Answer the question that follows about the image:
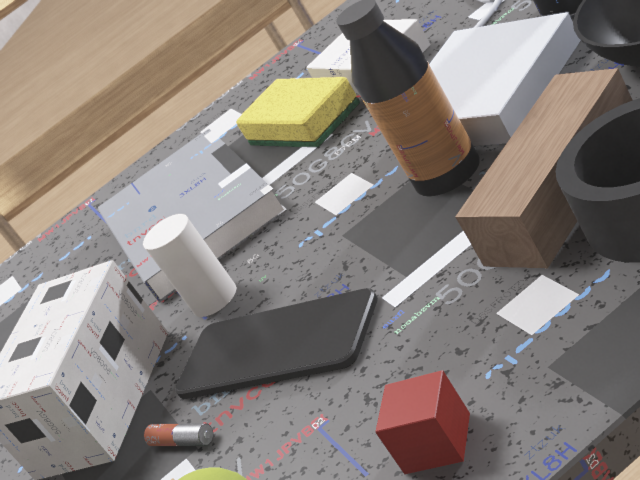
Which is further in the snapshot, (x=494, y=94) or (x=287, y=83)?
(x=287, y=83)

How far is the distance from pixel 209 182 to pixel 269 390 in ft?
0.93

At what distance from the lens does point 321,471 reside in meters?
0.73

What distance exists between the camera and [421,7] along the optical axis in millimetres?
1175

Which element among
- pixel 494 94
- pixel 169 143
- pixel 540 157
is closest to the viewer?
pixel 540 157

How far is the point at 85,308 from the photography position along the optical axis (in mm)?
869

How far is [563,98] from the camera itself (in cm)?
83.2

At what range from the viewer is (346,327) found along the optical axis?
2.680ft

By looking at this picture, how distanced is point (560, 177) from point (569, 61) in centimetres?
23.1

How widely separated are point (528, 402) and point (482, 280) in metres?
0.13

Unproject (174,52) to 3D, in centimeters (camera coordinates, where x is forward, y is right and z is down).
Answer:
(202.5, -23.4, -30.1)

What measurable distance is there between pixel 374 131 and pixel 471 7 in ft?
0.57

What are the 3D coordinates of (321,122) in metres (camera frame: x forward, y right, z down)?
(1.056, 0.001, -0.098)

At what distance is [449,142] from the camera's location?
88.3cm

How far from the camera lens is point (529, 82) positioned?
920 millimetres

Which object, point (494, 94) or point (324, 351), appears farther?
point (494, 94)

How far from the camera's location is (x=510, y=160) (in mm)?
805
